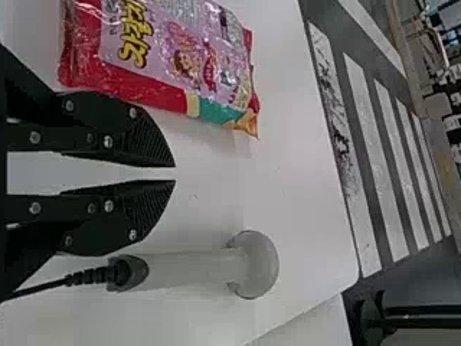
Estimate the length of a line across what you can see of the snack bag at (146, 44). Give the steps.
Real span ~ 21.1 cm
Endpoints: (64, 23), (251, 73)
Span in the image = sqrt((251 - 64)**2 + (73 - 23)**2) = 194 px
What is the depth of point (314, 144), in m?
0.606
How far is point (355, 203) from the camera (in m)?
2.570
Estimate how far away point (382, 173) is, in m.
3.347
